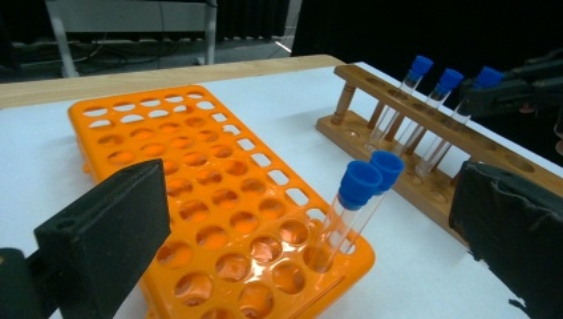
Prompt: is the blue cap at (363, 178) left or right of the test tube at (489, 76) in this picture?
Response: left

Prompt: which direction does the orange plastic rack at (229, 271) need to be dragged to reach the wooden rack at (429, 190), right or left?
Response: right

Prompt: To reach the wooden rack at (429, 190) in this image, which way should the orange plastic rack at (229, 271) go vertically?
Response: up

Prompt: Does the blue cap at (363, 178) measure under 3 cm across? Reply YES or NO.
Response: YES.

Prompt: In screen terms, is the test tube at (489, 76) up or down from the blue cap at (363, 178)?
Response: up

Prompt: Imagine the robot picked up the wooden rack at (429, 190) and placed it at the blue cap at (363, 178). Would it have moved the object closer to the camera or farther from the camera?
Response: closer

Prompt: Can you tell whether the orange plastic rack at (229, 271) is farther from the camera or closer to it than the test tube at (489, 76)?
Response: closer

